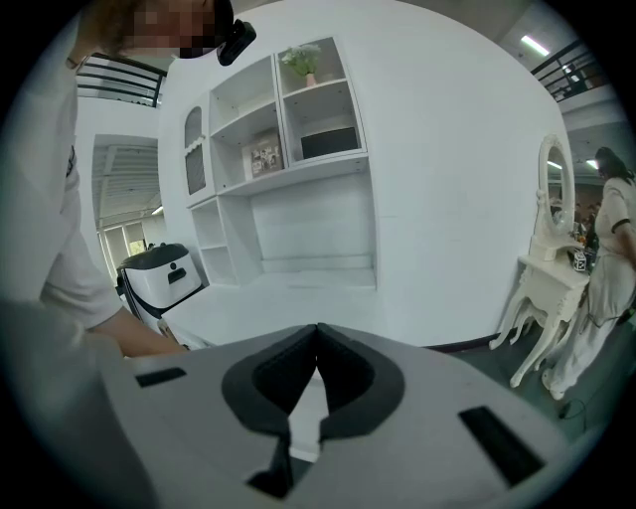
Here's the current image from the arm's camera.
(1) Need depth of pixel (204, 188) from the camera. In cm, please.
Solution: Looks like 61.5 cm.
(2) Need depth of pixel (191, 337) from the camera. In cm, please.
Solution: Looks like 43.9 cm.
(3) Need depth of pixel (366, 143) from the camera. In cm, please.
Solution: Looks like 41.7 cm.
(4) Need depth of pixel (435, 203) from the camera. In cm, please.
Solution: Looks like 55.1 cm.
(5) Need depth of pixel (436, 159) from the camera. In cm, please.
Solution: Looks like 48.6 cm.
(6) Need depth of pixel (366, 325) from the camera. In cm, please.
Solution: Looks like 41.0 cm.
